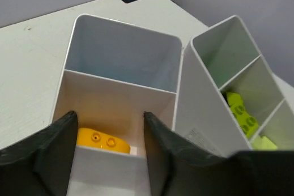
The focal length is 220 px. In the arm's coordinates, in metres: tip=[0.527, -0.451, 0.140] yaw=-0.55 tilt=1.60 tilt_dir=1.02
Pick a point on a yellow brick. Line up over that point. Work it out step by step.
Yellow brick: at (102, 140)
Where the gripper would land: (89, 178)
Gap right in the image ≈ 0.006 m
Gap up in the image ≈ 0.023 m
Image right, in the arm's axes = (cos(yaw), sin(yaw)) = (cos(-0.55), sin(-0.55)) = (0.853, -0.523)
Image up, in the arm's axes = (-sin(yaw), cos(yaw)) = (0.523, 0.853)
Move = gap right * image right + gap up * image up = 0.006 * (0.853, -0.523) + 0.023 * (0.523, 0.853) = (0.017, 0.016) m
Target = tip + move = (0.527, -0.451) + (0.017, 0.016) = (0.544, -0.435) m
Distance to move = sqrt(0.017^2 + 0.016^2) = 0.023 m
Lined up before moving (within 0.02 m)? 0.023 >= 0.02, so no
